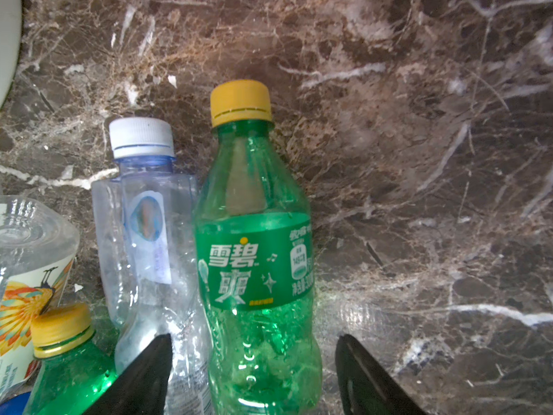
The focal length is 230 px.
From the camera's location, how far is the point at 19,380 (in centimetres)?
14.7

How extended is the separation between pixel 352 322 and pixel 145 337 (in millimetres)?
126

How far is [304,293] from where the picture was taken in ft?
0.348

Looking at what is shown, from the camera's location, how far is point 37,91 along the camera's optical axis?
15.5 cm

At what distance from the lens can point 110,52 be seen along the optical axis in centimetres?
15.0

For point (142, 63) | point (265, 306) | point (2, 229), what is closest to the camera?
point (265, 306)

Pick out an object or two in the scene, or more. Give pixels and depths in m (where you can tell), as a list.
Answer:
- bluish clear bottle (142, 223)
- yellow cap (241, 103): 0.106 m

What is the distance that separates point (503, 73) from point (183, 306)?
0.684 ft

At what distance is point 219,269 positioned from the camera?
0.315 ft

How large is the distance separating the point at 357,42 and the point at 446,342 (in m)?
0.180

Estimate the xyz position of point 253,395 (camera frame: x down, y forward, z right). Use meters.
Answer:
(0.082, 0.106, -0.011)

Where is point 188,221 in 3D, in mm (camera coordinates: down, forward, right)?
(7, 121, -48)

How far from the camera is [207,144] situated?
0.154 m

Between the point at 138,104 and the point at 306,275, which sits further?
the point at 138,104

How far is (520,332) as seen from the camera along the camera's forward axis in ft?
0.506

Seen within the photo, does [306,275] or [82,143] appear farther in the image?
[82,143]

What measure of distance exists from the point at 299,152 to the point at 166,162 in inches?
3.18

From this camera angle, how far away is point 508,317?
15.4 centimetres
